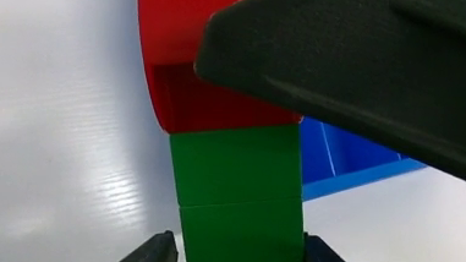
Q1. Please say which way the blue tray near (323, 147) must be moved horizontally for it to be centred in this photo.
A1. Left.

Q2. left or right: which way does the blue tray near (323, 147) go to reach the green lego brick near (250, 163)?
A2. Left.

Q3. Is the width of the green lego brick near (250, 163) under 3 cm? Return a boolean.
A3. True

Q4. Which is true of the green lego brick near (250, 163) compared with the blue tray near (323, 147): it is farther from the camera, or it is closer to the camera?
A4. Closer.

